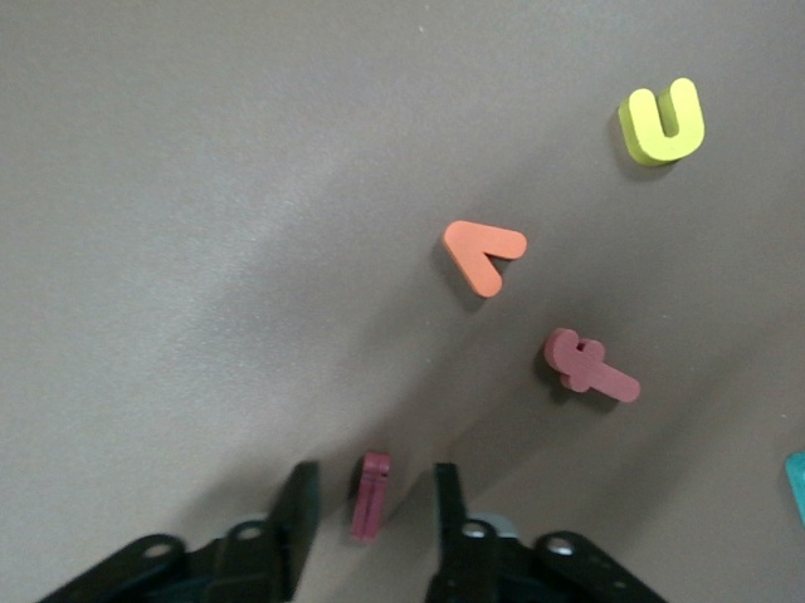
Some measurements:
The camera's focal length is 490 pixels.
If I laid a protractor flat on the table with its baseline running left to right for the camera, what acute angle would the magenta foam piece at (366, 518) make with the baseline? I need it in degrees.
80 degrees

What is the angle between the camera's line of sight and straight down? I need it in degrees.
5 degrees

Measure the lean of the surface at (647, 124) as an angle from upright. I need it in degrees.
88 degrees

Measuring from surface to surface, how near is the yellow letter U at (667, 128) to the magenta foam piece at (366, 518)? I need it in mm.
122 millimetres

